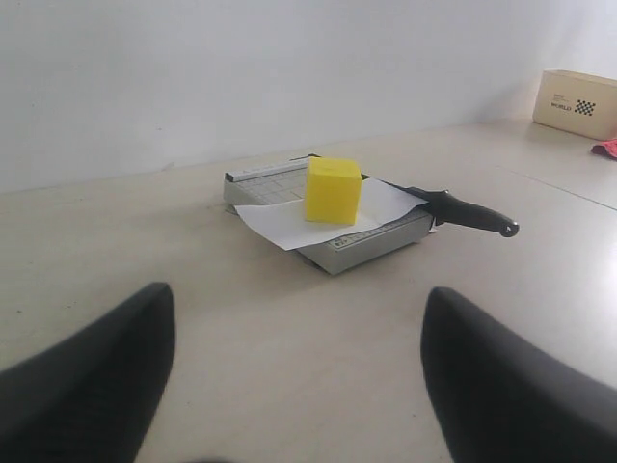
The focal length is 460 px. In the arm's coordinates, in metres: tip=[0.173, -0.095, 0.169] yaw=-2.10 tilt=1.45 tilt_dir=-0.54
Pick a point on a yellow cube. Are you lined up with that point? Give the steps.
Yellow cube: pixel (333, 178)
Where the gripper would land if lowered vertically: below the image
Gap right in the image: about 0.055 m
Gap up in the image: about 0.394 m
Image right, in the arm's axes = (cos(yaw), sin(yaw)) = (cos(-2.10), sin(-2.10)) = (-0.505, -0.863)
Image up, in the arm's axes = (-sin(yaw), cos(yaw)) = (0.863, -0.505)
Move = gap right * image right + gap up * image up = 0.055 * (-0.505, -0.863) + 0.394 * (0.863, -0.505) = (0.312, -0.246) m
New position = tip + move = (0.173, -0.095) + (0.312, -0.246) = (0.485, -0.341) m
Distance to move = sqrt(0.312^2 + (-0.246)^2) = 0.397 m
Lined up (within 0.02 m)? 0.397 >= 0.02, so no
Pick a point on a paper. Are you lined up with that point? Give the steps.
Paper: pixel (281, 224)
Where the gripper would land if lowered vertically: below the image
Gap right in the image: about 0.002 m
Gap up in the image: about 0.377 m
Image right, in the arm's axes = (cos(yaw), sin(yaw)) = (cos(-2.10), sin(-2.10)) = (-0.505, -0.863)
Image up, in the arm's axes = (-sin(yaw), cos(yaw)) = (0.863, -0.505)
Move = gap right * image right + gap up * image up = 0.002 * (-0.505, -0.863) + 0.377 * (0.863, -0.505) = (0.324, -0.192) m
New position = tip + move = (0.173, -0.095) + (0.324, -0.192) = (0.497, -0.287) m
Distance to move = sqrt(0.324^2 + (-0.192)^2) = 0.377 m
Lined up (within 0.02 m)? 0.377 >= 0.02, so no
